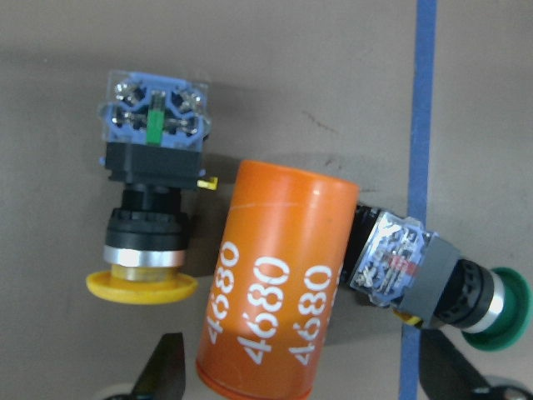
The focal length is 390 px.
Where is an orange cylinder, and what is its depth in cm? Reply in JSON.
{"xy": [291, 216], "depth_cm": 12.2}
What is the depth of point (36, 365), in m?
0.156
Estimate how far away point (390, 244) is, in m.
0.149
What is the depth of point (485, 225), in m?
0.189
